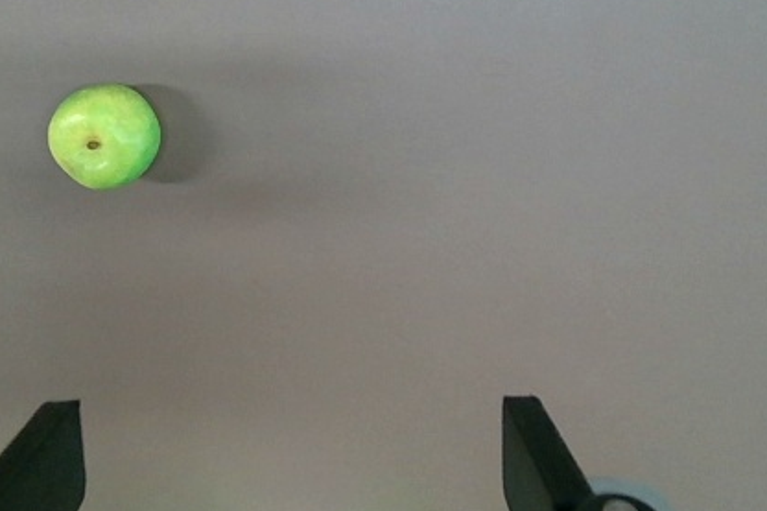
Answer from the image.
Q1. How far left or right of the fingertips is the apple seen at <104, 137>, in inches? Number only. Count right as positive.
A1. -6.3

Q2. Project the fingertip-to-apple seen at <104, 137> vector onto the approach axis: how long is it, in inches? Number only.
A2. 14.6

